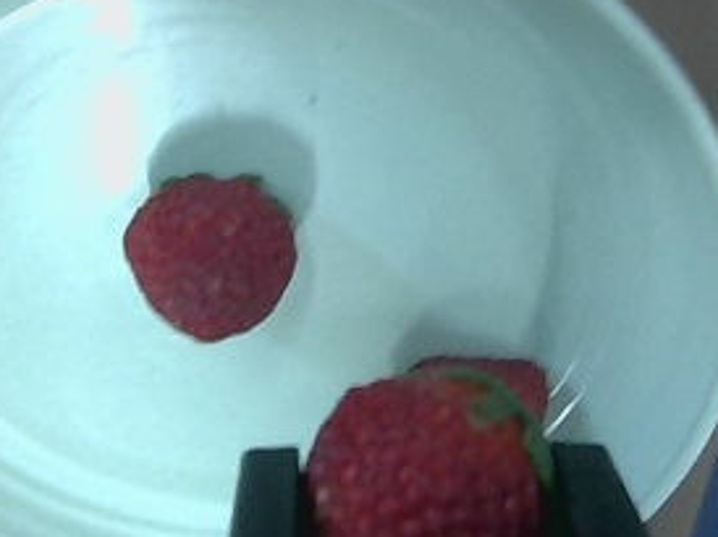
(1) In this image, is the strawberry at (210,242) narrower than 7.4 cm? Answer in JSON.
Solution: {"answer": true}
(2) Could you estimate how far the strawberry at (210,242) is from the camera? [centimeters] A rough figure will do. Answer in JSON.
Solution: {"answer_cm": 21}
